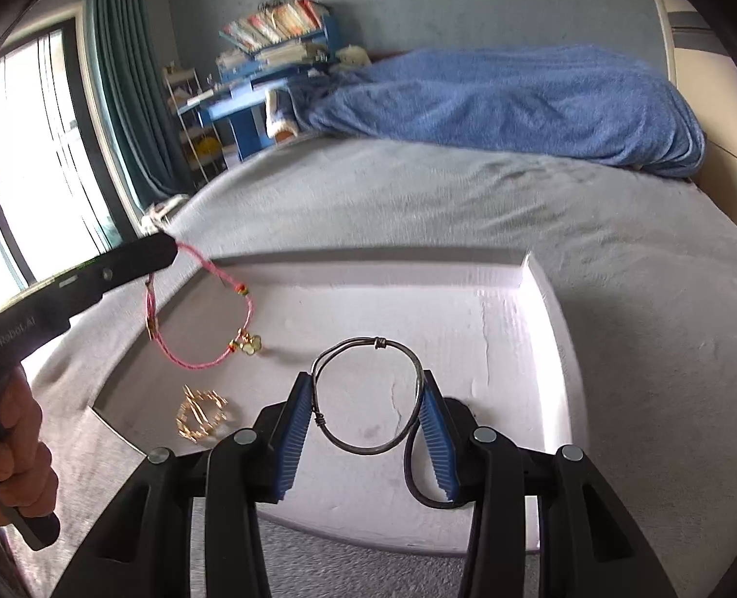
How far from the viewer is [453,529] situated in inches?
3.97

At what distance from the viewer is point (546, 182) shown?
39.9cm

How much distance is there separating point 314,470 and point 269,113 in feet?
3.31

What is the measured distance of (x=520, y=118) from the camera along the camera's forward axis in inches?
23.24

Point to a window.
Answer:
[36,150]

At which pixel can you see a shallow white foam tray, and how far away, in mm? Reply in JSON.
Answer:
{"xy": [511, 329], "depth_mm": 184}

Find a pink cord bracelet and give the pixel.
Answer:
[196, 323]

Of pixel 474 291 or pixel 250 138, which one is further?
pixel 250 138

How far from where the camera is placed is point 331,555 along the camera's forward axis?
0.10 m

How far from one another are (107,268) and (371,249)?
0.18m

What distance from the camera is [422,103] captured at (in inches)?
27.83

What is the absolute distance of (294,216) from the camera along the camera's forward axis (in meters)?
0.40

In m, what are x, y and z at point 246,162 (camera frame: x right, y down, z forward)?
(-0.303, -0.345, 0.646)

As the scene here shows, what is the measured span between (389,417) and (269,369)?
0.09 meters

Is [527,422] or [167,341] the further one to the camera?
[167,341]

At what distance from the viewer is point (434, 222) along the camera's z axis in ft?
1.08

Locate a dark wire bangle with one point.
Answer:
[366, 392]

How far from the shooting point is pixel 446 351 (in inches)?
7.15

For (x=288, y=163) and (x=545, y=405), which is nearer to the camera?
(x=545, y=405)

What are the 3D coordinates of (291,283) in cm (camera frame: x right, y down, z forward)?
(-6.9, -1.4, 26.1)

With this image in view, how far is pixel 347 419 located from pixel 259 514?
0.07m
